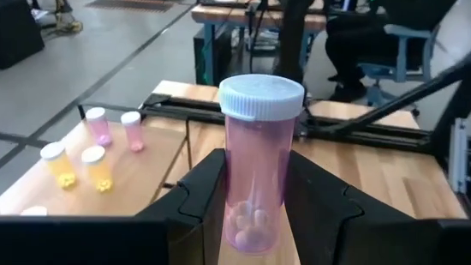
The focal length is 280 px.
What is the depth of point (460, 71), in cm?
52.9
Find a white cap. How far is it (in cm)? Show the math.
Position in the image: (259, 98)
Edge pixels: (218, 98), (302, 98)
Size in the image = 302 − 218 = 84 px
True size ≈ 2.7 cm
Distance = focal length × true size / size in the image = 280 × 2.7 / 84 = 9.0 cm
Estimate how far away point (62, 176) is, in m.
0.372
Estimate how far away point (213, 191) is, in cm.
7.0
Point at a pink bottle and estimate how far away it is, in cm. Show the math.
Position in the image: (131, 117)
Edge pixels: (129, 111), (134, 151)
Size in the image = √((134 − 129)² + (151 − 111)²) = 40 px
True size ≈ 6.4 cm
Distance = focal length × true size / size in the image = 280 × 6.4 / 40 = 44.8 cm
